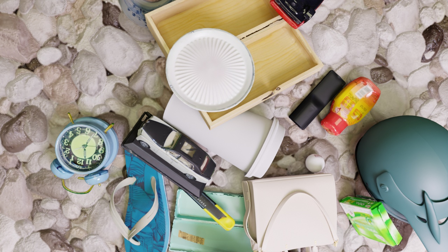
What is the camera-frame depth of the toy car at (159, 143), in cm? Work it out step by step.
Edge pixels: (133, 127), (209, 180)
Actual size parallel to the image plane ≈ 18.0 cm
Size in the image = √((209 − 133)² + (180 − 127)²) = 93 px
Focal length ≈ 320 px
Distance from the camera = focal length × actual size ÷ size in the image = 320 × 18.0 ÷ 93 = 61.9 cm
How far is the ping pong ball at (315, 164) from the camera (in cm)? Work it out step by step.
Edge pixels: (305, 163), (324, 163)
Actual size parallel to the image plane ≈ 4.3 cm
Size in the image = 324 − 305 = 19 px
Distance from the camera = focal length × actual size ÷ size in the image = 320 × 4.3 ÷ 19 = 72.4 cm
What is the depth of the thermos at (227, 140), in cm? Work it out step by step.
Edge pixels: (162, 118), (279, 148)
Actual size parallel to the image plane ≈ 24.1 cm
Size in the image = √((279 − 162)² + (148 − 118)²) = 121 px
Distance from the camera = focal length × actual size ÷ size in the image = 320 × 24.1 ÷ 121 = 63.7 cm
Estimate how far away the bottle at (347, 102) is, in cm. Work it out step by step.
Edge pixels: (372, 82), (326, 131)
Actual size parallel to the image plane ≈ 14.4 cm
Size in the image = √((372 − 326)² + (131 − 82)²) = 67 px
Distance from the camera = focal length × actual size ÷ size in the image = 320 × 14.4 ÷ 67 = 68.8 cm
